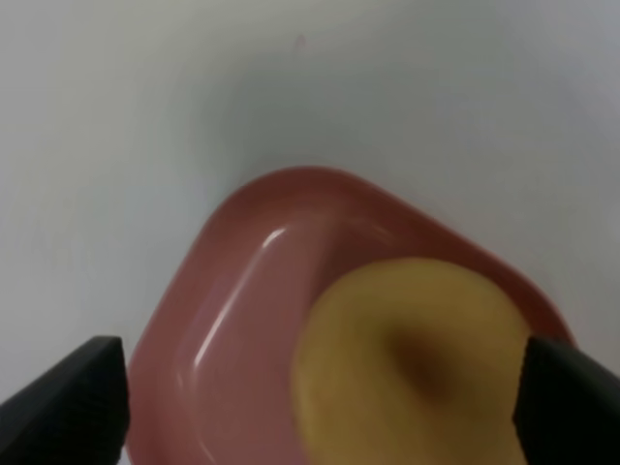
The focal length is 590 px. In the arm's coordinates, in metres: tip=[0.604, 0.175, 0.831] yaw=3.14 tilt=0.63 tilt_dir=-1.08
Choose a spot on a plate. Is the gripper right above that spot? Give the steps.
Plate: pixel (243, 310)
Where the gripper would land: (384, 360)
Error right in the picture ≈ -0.056 m
Error up in the picture ≈ 0.016 m
Picture right, in the arm's axes = (cos(yaw), sin(yaw)) = (cos(3.14), sin(3.14)) = (-1.000, 0.002)
Picture up, in the arm's axes = (-sin(yaw), cos(yaw)) = (-0.002, -1.000)
Move = error right * picture right + error up * picture up = -0.056 * (-1.000, 0.002) + 0.016 * (-0.002, -1.000) = (0.056, -0.016) m
Goal = tip + move = (0.604, 0.175) + (0.056, -0.016) = (0.660, 0.159) m
Length of the move = sqrt(0.056^2 + (-0.016)^2) = 0.058 m
Lined up (within 0.02 m)? 0.058 >= 0.02, so no
